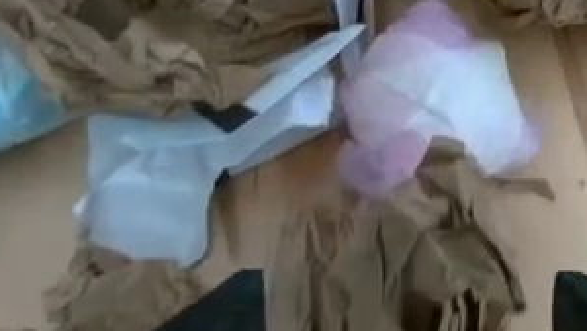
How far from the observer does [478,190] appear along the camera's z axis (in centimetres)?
14.0

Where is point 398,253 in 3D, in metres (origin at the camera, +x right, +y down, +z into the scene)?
(0.022, 0.019, 0.132)

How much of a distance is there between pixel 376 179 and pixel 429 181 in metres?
0.02

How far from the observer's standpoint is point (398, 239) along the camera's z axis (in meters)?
0.13

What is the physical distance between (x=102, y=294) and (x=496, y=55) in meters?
0.11

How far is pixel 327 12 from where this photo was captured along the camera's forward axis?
0.615 feet

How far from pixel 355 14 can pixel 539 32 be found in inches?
2.33

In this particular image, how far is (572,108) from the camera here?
0.18 meters

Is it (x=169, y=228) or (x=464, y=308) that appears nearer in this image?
(x=464, y=308)

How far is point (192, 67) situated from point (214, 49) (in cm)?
4.1

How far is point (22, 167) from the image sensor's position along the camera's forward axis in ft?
0.59

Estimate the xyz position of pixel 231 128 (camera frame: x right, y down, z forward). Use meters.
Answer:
(-0.014, -0.009, 0.155)

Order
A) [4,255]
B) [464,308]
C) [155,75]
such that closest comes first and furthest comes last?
[464,308]
[155,75]
[4,255]

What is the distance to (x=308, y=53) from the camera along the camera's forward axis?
157 millimetres

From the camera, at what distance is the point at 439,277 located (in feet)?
0.42

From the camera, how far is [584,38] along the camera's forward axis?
188mm

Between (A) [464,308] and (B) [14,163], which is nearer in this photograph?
(A) [464,308]

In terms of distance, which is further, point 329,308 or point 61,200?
point 61,200

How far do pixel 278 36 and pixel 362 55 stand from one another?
0.03 metres

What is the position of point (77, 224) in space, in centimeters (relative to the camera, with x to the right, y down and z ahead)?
(-5.6, 1.6, 17.3)

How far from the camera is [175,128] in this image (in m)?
0.16

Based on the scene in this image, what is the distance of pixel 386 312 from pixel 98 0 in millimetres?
98

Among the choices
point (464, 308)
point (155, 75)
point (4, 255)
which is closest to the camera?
point (464, 308)
